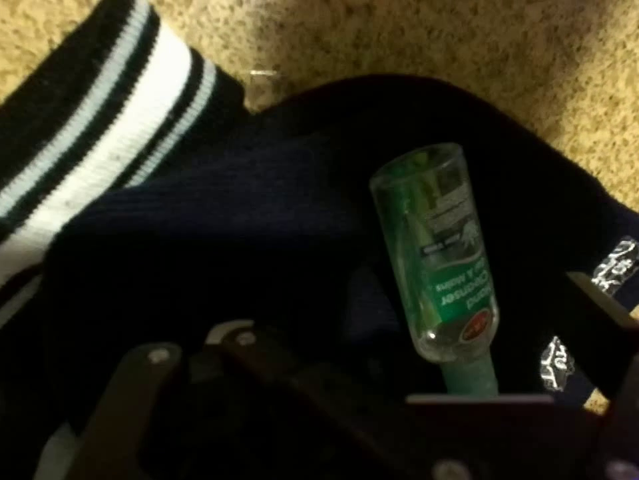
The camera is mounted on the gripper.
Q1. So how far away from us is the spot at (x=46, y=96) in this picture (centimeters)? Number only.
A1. 15.7

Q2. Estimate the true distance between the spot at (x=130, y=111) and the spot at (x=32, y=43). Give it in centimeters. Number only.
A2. 5.4

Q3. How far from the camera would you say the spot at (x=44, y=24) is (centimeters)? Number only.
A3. 17.4

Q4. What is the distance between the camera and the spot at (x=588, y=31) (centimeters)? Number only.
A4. 22.1

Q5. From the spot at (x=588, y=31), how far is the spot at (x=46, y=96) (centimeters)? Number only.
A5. 22.5

